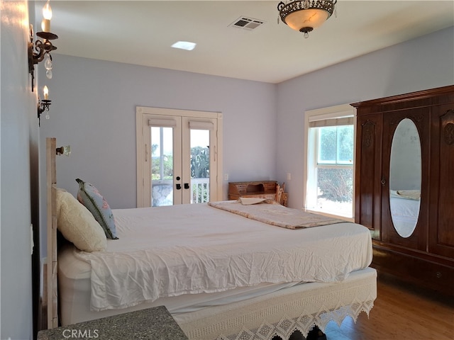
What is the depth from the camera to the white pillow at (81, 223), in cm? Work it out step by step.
Edges: (56, 192), (106, 246)
Physical size across the line of sight: about 42.3 cm
Size in the image = sqrt((106 - 56)^2 + (246 - 192)^2) = 74 px
Focal length: about 310 px
Depth = focal length * physical size / size in the image = 310 * 42.3 / 74 = 177.2 cm
